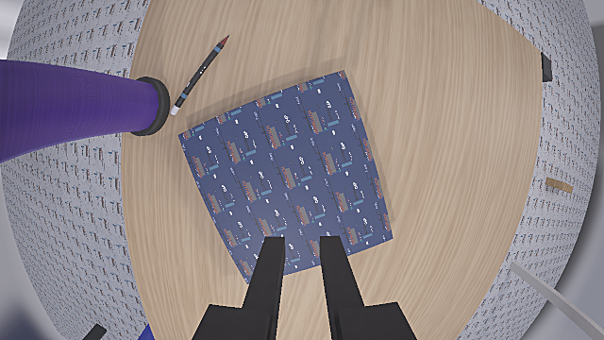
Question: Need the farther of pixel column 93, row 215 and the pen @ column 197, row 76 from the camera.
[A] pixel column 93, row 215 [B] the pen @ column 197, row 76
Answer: A

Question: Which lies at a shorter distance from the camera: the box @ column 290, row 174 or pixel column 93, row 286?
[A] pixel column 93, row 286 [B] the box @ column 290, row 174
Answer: B

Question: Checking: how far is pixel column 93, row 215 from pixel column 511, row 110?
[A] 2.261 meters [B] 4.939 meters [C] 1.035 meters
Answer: A

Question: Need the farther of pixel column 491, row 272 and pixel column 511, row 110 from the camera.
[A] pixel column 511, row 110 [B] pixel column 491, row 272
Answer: B

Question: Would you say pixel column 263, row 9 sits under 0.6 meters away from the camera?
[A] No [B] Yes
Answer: B

